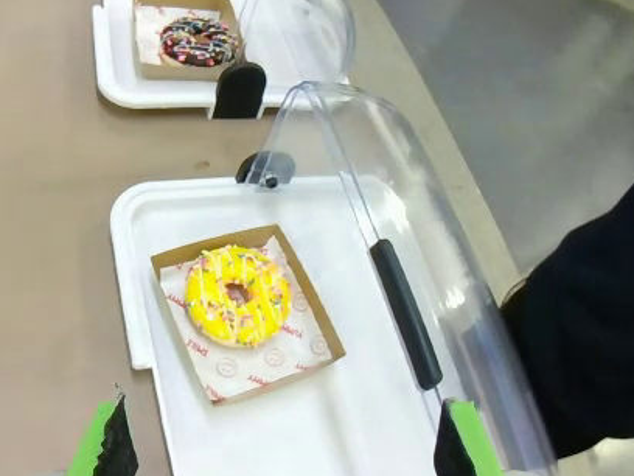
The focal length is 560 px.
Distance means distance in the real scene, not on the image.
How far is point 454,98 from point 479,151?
0.984ft

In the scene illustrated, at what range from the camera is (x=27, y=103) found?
0.549m

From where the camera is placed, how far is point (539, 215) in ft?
7.274

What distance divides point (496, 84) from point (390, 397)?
96.30 inches

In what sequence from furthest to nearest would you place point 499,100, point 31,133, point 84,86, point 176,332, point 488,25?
1. point 488,25
2. point 499,100
3. point 84,86
4. point 31,133
5. point 176,332

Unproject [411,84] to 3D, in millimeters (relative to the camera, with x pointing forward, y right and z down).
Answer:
(2341, 408, -656)

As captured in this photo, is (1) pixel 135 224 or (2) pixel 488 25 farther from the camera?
(2) pixel 488 25

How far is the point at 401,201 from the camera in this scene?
40.0cm

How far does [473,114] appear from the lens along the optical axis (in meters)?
2.412

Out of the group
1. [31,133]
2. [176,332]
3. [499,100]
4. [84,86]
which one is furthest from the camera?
[499,100]

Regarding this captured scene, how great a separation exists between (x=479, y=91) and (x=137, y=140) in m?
2.262

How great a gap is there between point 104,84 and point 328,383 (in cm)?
38.7

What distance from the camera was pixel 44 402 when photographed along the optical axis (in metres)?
0.400

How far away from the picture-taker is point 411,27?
2.622 metres

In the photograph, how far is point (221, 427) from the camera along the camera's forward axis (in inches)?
17.10

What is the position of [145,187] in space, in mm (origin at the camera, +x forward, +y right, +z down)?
(509, -160, -48)

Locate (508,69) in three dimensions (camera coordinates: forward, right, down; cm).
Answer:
(275.1, 101.1, -88.1)

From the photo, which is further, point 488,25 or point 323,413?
point 488,25

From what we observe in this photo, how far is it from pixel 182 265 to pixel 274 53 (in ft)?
1.136

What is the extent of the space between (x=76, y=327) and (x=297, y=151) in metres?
0.253

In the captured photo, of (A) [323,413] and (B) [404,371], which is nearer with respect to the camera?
(A) [323,413]

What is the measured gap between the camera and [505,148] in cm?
236.6

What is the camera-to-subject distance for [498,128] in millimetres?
2425
